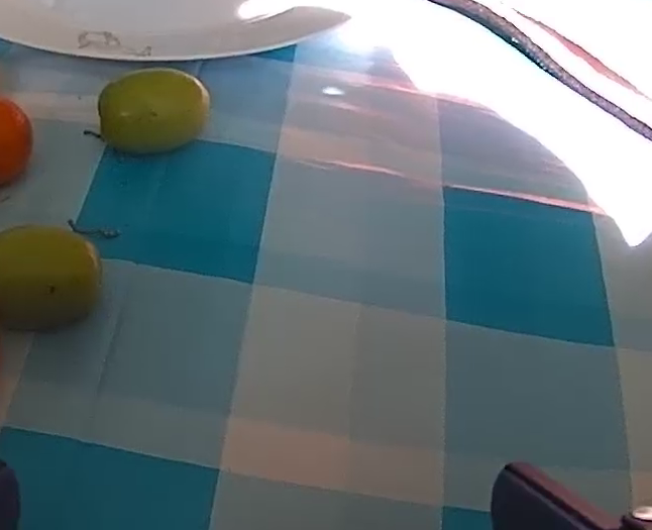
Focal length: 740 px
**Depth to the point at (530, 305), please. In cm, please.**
23.0 cm, roughly.

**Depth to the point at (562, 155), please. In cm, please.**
28.2 cm, roughly.

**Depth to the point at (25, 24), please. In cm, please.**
26.7 cm, roughly.

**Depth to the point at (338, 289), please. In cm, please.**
22.1 cm, roughly.

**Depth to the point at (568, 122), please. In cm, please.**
29.8 cm, roughly.

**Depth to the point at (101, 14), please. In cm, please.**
29.2 cm, roughly.

